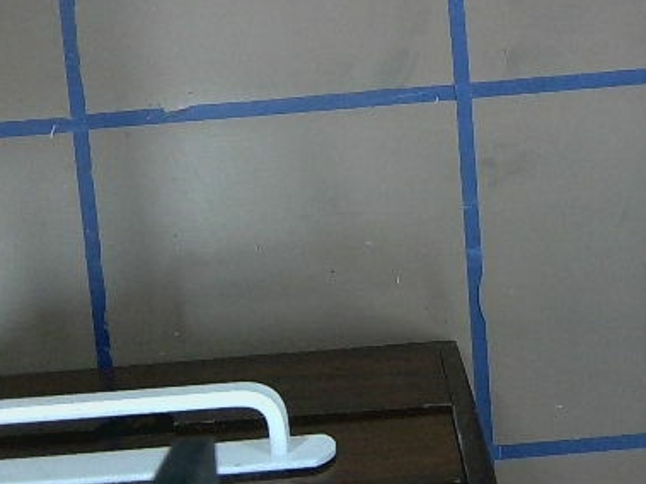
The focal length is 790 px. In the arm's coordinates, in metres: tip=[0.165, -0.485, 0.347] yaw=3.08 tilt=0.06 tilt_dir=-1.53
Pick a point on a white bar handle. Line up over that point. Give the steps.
White bar handle: at (237, 394)
Going straight down, the gripper lands at: (418, 234)
Offset right in the picture ≈ -0.084 m
Offset up in the picture ≈ -0.050 m
Picture right, in the arm's axes = (cos(yaw), sin(yaw)) = (cos(3.08), sin(3.08)) = (-0.998, 0.062)
Picture up, in the arm's axes = (-sin(yaw), cos(yaw)) = (-0.062, -0.998)
Move = offset right × picture right + offset up × picture up = -0.084 × (-0.998, 0.062) + (-0.050) × (-0.062, -0.998) = (0.087, 0.045) m
Goal = tip + move = (0.165, -0.485) + (0.087, 0.045) = (0.252, -0.440) m
Distance to move = √(0.087² + 0.045²) = 0.098 m
Lined up before the move (within 0.02 m)? 0.098 ≥ 0.02, so no
